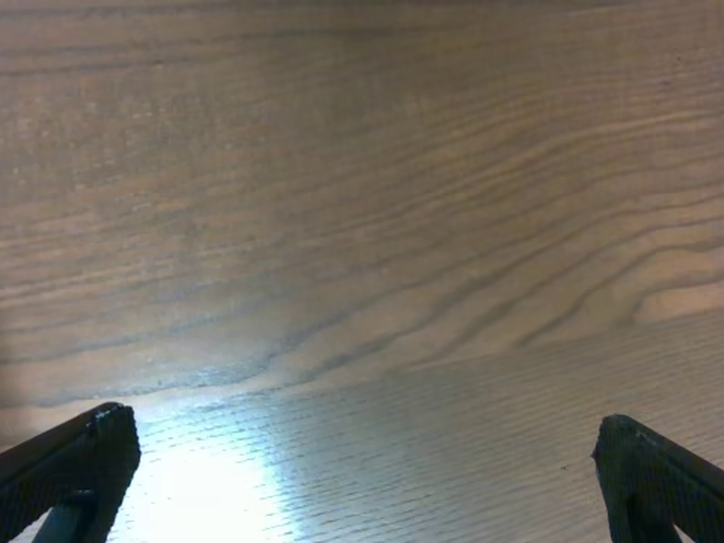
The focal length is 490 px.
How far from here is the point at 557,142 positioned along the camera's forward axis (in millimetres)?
286

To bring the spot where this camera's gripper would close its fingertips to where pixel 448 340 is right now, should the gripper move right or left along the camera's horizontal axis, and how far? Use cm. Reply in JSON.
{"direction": "right", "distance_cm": 5.1}

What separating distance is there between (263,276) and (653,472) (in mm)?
222

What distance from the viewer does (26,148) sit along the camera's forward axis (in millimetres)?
254

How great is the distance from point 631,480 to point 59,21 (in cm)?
31.1

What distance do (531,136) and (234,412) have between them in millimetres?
233

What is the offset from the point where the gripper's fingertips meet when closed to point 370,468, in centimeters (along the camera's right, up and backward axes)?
(0.5, -8.2, -19.4)

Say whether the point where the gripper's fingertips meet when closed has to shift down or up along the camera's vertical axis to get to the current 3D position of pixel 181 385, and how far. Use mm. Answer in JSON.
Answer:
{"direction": "down", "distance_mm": 29}

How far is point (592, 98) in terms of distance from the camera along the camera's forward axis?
28.7cm

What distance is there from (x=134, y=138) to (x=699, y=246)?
33.8cm

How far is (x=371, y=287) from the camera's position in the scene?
0.920ft

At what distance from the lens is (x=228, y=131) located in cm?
26.5

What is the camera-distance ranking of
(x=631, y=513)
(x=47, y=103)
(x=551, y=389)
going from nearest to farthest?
(x=631, y=513), (x=47, y=103), (x=551, y=389)

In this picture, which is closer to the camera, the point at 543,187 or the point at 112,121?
the point at 112,121

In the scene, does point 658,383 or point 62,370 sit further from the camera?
point 658,383

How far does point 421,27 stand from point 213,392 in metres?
0.236

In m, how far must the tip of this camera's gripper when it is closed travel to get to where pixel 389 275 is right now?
0.190

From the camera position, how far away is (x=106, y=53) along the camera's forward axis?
255 millimetres

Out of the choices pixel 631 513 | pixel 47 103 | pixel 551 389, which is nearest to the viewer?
pixel 631 513

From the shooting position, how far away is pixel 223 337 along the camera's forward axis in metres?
0.273

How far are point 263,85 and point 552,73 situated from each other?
166 mm

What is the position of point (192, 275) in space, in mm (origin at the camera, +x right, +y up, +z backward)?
(-93, -2, -269)

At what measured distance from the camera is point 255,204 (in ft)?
0.884

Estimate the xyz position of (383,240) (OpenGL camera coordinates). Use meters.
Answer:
(0.012, 0.018, -0.279)

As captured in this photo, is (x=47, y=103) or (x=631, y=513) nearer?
(x=631, y=513)

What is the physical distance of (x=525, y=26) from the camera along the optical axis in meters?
0.279

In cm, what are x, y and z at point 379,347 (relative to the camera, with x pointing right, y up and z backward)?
(1.0, -4.4, -28.4)
